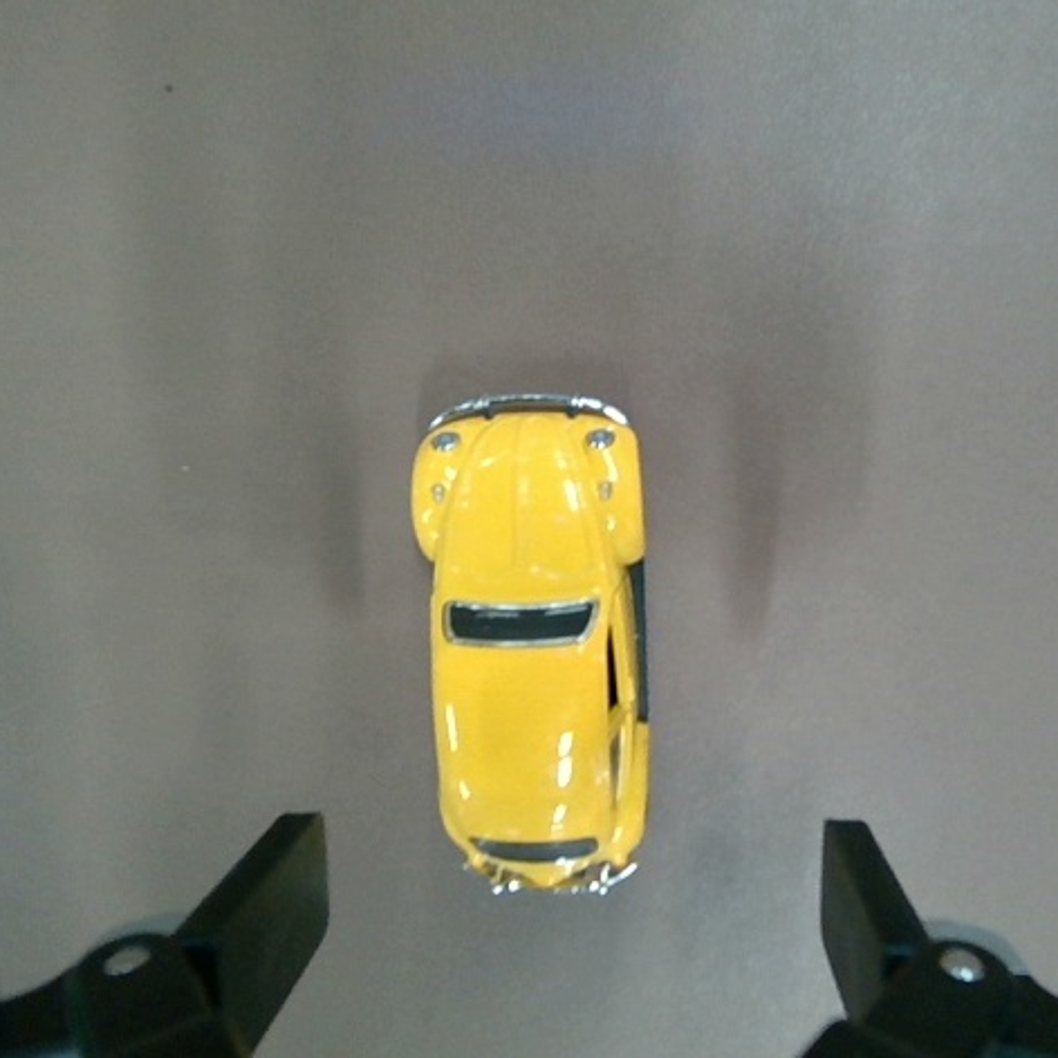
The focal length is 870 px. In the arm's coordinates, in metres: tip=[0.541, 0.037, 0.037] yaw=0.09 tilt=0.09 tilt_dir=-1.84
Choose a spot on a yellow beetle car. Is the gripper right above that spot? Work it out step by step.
Yellow beetle car: pixel (527, 496)
Where the gripper would land: (585, 821)
Offset right in the picture ~ -0.010 m
Offset up in the picture ~ 0.063 m
Picture right, in the arm's axes = (cos(yaw), sin(yaw)) = (cos(0.09), sin(0.09)) = (0.996, 0.090)
Picture up, in the arm's axes = (-sin(yaw), cos(yaw)) = (-0.090, 0.996)
Move = offset right * picture right + offset up * picture up = -0.010 * (0.996, 0.090) + 0.063 * (-0.090, 0.996) = (-0.016, 0.062) m
New position = tip + move = (0.541, 0.037) + (-0.016, 0.062) = (0.525, 0.099) m
Distance to move = sqrt((-0.016)**2 + 0.062**2) = 0.064 m
Lined up (within 0.02 m)? 0.064 >= 0.02, so no
